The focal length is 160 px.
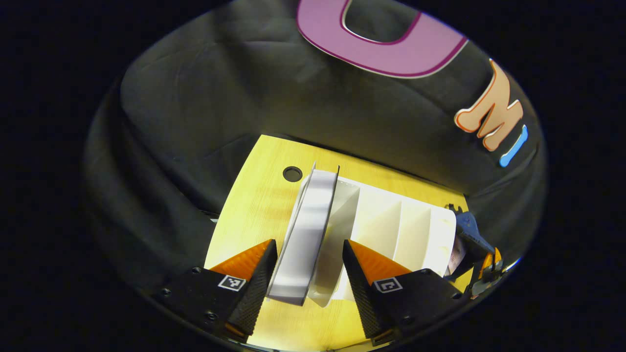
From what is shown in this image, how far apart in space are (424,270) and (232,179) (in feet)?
2.01

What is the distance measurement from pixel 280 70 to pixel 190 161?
0.37 m

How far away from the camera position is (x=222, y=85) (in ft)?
0.79

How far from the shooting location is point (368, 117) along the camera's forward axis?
32.2 centimetres

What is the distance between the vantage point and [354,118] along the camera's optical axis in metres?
0.34

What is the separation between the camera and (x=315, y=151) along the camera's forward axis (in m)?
0.53

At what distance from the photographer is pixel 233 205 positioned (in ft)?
1.17

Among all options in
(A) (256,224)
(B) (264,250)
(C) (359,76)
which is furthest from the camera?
(A) (256,224)

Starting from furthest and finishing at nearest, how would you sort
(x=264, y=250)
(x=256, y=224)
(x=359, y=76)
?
(x=256, y=224) → (x=359, y=76) → (x=264, y=250)

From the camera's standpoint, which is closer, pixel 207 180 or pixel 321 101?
pixel 321 101

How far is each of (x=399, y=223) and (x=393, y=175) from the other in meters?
0.39

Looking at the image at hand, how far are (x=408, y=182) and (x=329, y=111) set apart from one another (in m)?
0.47

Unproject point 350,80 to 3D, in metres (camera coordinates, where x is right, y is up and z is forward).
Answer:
(0.073, 0.220, 0.244)

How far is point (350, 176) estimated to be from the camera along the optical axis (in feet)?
1.68

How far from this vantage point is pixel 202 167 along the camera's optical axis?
40.6 centimetres

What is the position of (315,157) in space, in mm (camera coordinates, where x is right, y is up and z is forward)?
(9, 85, 515)

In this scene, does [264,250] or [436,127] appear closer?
[264,250]

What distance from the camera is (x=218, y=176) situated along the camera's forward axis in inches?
18.98

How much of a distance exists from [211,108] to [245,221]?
32.3 centimetres

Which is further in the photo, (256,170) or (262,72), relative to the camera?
(256,170)

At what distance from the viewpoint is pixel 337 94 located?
283mm

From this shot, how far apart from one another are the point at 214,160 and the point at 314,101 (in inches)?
14.01

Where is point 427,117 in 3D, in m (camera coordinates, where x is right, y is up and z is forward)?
(0.265, 0.164, 0.262)
